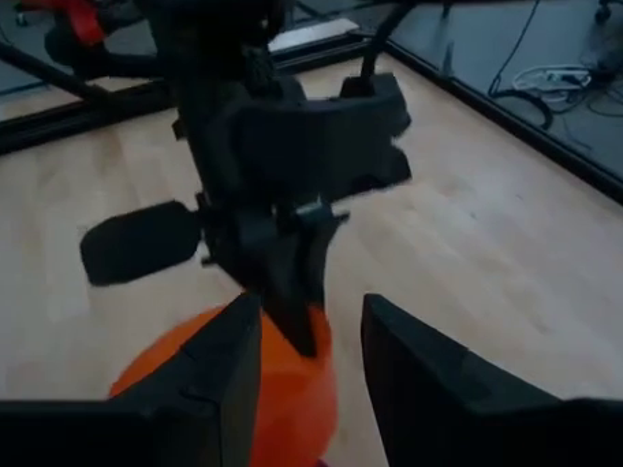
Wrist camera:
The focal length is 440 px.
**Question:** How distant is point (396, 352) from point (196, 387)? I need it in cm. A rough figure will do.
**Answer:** 4 cm

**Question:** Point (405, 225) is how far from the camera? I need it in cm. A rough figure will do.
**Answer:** 54 cm

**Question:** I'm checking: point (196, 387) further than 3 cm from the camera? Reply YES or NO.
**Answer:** YES

